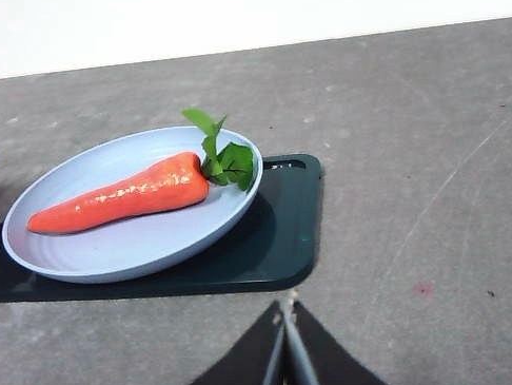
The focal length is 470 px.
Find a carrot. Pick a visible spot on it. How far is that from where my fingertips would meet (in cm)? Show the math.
Where the fingertips would meet: at (289, 335), depth ≈ 12.3 cm
Carrot: at (173, 185), depth ≈ 35.5 cm
Ahead = object depth - fingertip depth = 35.5 - 12.3 = 23.2 cm
Right of the fingertips ≈ -8.5 cm
Down from the fingertips ≈ -5.7 cm
Total distance = √(ahead² + right² + down²) = √(23.2² + (-8.5)² + (-5.7)²) = 25.4 cm
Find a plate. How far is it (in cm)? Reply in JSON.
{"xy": [131, 248], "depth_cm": 34.3}
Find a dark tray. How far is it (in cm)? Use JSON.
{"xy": [267, 253], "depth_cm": 32.1}
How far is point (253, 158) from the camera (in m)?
0.363
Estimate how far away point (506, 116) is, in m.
0.428
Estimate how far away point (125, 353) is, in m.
0.277
